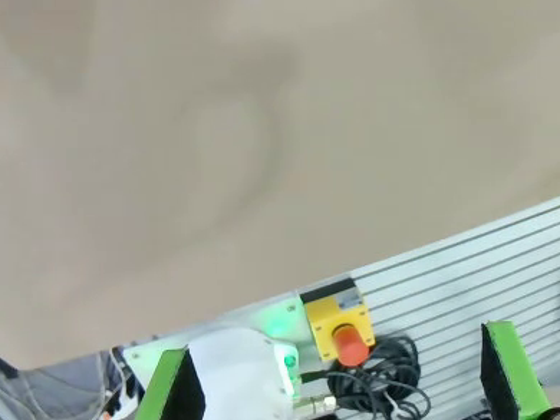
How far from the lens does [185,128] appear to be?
0.393 m

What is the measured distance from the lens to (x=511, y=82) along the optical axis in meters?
0.426

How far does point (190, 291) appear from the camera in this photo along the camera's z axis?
1.518 ft

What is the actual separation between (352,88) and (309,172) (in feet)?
0.258

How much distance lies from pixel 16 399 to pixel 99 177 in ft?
5.411

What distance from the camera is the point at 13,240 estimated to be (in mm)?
406

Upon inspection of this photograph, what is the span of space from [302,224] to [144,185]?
13.9 centimetres

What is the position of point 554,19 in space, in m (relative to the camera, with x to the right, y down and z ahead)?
(0.245, -0.174, 0.403)

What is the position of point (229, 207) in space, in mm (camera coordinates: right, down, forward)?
(-42, -2, 432)

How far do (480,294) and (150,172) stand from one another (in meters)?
0.547

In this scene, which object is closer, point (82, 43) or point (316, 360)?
point (82, 43)

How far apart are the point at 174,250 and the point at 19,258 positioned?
140 mm

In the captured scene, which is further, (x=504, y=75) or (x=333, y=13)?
(x=504, y=75)

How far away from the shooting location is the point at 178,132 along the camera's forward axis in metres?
0.394

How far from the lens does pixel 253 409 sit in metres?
0.552

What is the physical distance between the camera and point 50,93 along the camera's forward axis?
0.359 metres

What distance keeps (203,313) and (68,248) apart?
13.8 cm

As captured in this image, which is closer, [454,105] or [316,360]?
[454,105]

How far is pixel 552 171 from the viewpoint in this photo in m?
0.483

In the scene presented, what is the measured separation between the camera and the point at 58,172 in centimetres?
38.8

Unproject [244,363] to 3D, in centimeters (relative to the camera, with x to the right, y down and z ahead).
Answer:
(-4.5, 18.6, 61.4)

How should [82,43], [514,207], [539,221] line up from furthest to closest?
[539,221]
[514,207]
[82,43]

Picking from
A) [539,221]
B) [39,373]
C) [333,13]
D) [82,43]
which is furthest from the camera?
[39,373]
